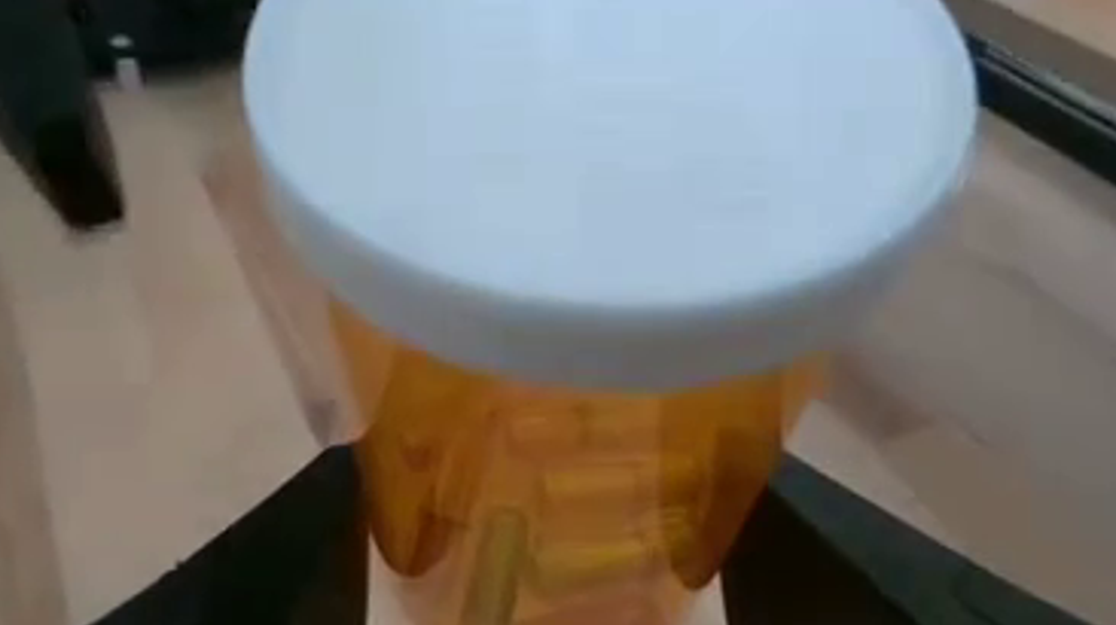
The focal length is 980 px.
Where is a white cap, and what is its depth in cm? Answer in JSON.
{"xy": [614, 83], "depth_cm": 6.1}
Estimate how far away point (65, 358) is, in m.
0.373
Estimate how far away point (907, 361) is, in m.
0.378
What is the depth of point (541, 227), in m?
0.055
